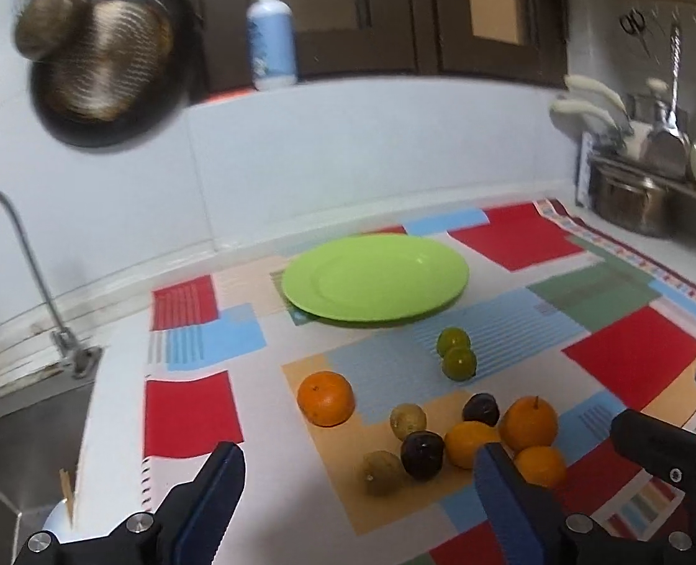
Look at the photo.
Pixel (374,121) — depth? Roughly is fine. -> 0.52 m
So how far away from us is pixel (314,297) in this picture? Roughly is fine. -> 0.42 m
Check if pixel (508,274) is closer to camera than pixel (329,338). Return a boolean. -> false
